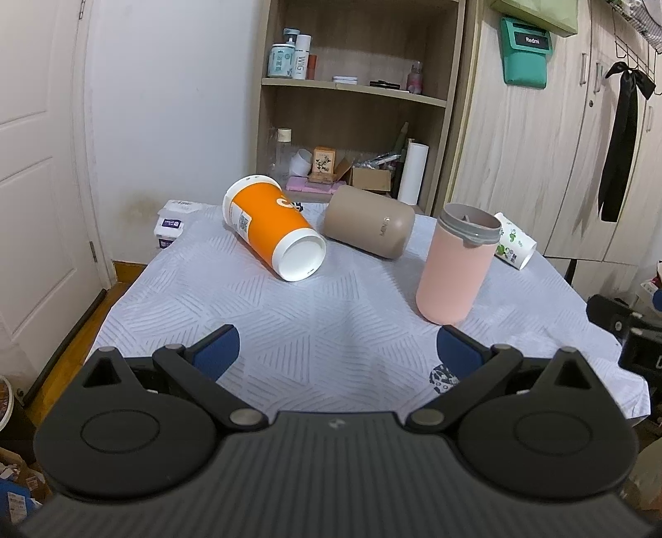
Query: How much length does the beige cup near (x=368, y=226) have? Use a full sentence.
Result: The length of the beige cup near (x=368, y=226) is about 10.9 cm.
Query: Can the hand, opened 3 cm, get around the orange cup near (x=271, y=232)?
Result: No
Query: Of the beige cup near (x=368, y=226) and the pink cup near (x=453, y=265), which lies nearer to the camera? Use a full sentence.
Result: Looking at the beige cup near (x=368, y=226) and the pink cup near (x=453, y=265), the camera sits closer to the pink cup.
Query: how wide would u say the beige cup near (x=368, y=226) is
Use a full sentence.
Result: The beige cup near (x=368, y=226) has a width of 7.5 cm.
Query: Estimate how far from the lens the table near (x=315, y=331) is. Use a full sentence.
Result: The z-distance from the camera to the table near (x=315, y=331) is 26.9 cm.
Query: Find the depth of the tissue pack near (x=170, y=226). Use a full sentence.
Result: The tissue pack near (x=170, y=226) sits 87.3 cm from the camera.
